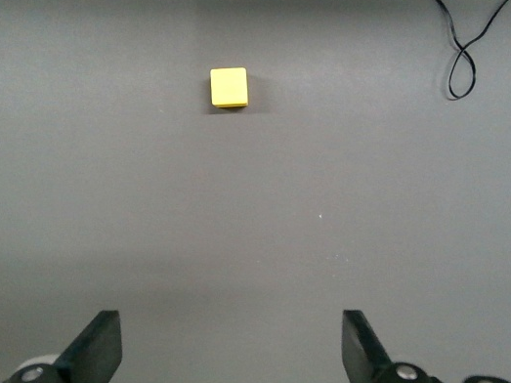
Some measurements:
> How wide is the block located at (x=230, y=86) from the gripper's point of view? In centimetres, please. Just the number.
5.1
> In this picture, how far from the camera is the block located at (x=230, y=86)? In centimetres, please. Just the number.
53.7
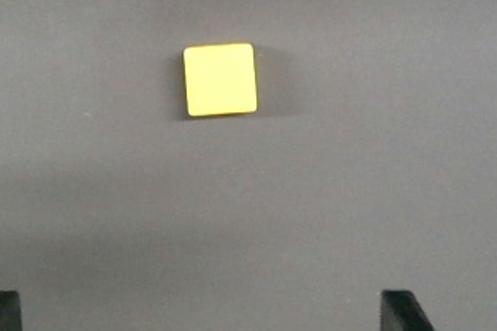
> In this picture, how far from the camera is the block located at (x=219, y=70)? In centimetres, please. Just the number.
44.8
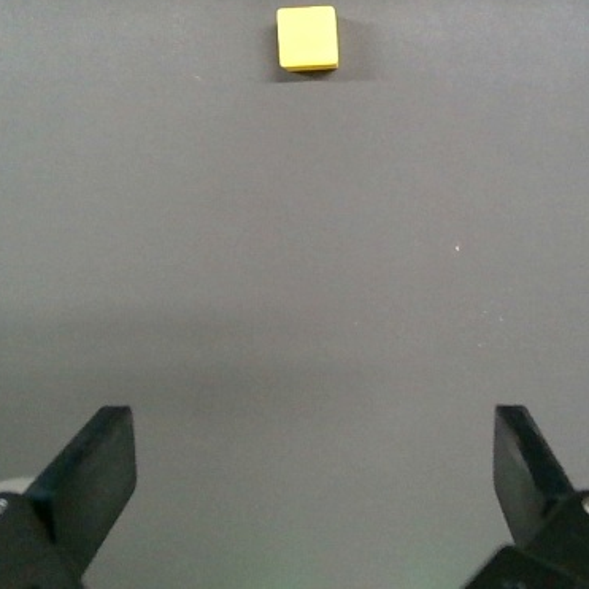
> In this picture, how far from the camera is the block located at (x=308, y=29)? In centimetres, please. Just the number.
53.3
